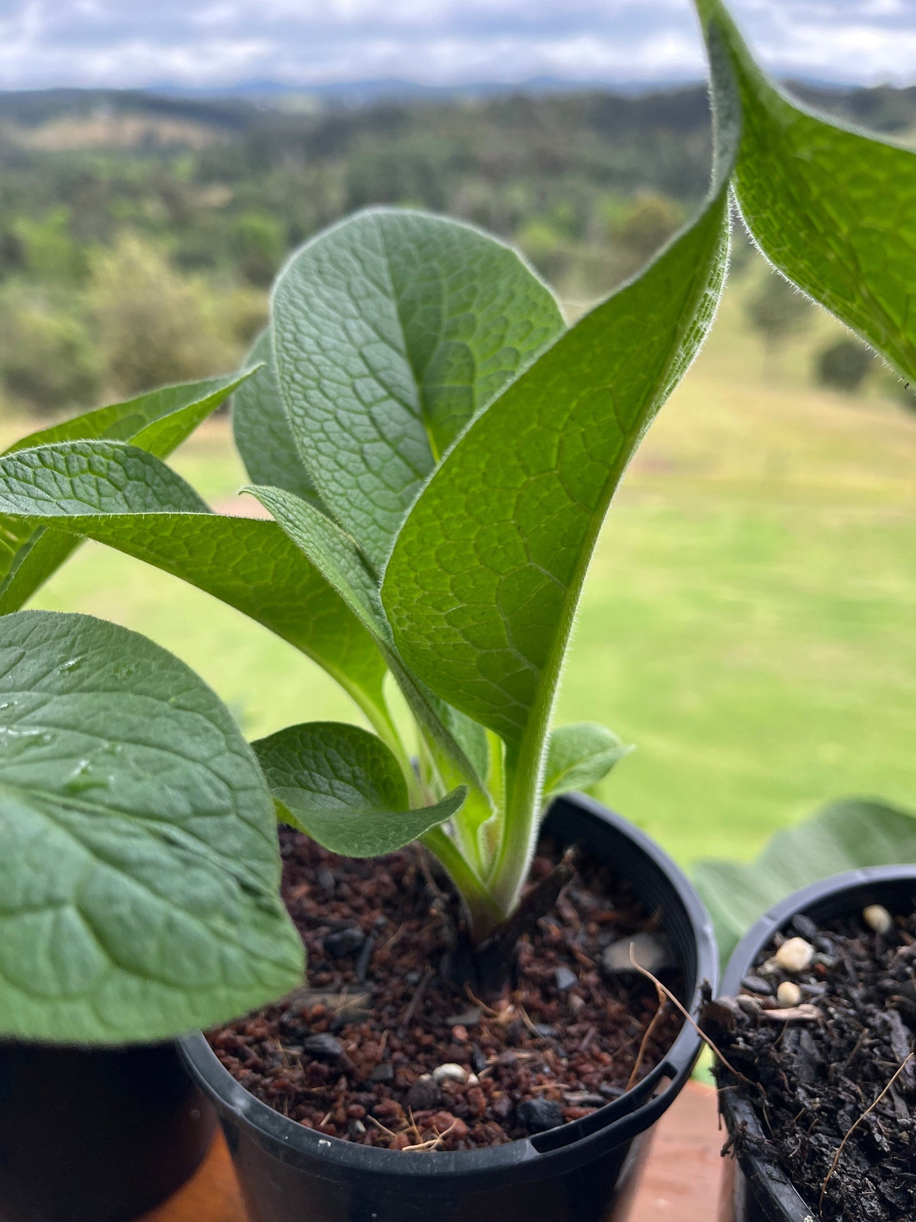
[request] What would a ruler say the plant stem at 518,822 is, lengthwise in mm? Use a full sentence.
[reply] The physical length of the plant stem at 518,822 comes to roughly 50 mm.
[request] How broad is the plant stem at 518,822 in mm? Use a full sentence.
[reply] The plant stem at 518,822 is approximately 10 mm in width.
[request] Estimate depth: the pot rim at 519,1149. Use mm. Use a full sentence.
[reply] Looking through the camera, the pot rim at 519,1149 is about 293 mm away.
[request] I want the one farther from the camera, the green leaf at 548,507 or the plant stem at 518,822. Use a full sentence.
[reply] Comparing the plant stem at 518,822 and the green leaf at 548,507, the more distant object is the plant stem.
